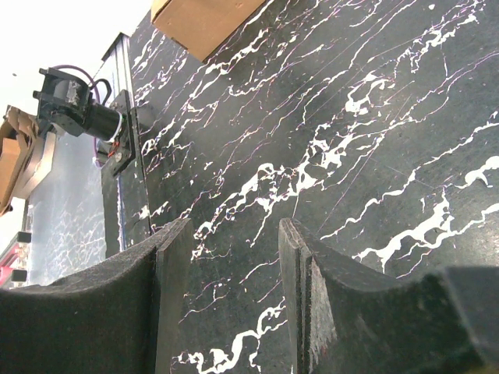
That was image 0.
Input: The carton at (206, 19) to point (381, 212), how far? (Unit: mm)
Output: 355
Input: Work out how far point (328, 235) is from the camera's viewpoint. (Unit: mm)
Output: 267
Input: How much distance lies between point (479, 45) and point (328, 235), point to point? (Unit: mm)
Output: 186
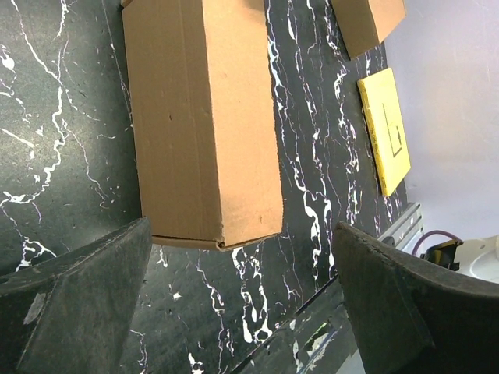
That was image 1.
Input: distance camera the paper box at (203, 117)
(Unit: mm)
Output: 175
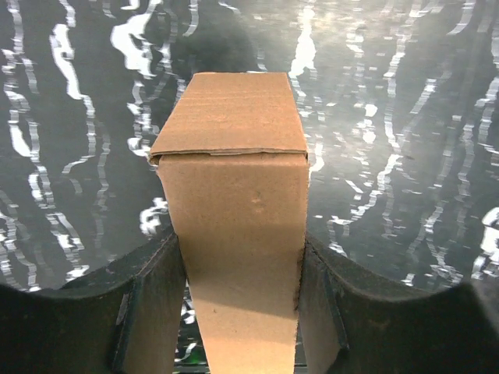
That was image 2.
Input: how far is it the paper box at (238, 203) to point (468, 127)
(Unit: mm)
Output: 236
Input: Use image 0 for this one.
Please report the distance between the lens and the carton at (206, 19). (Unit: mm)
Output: 425
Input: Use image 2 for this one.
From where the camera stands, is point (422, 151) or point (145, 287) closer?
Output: point (145, 287)
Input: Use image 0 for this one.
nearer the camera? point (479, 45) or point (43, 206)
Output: point (479, 45)
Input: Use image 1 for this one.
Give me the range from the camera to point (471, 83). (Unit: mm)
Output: 590
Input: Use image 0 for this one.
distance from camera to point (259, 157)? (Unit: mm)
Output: 344
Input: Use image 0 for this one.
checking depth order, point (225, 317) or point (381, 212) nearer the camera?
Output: point (381, 212)
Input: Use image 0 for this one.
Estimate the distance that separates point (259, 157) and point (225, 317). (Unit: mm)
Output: 174
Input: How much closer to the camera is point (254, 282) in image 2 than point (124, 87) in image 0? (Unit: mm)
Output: 527
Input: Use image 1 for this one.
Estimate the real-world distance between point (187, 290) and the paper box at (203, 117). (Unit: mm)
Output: 155
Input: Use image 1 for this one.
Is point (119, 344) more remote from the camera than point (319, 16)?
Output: Nope
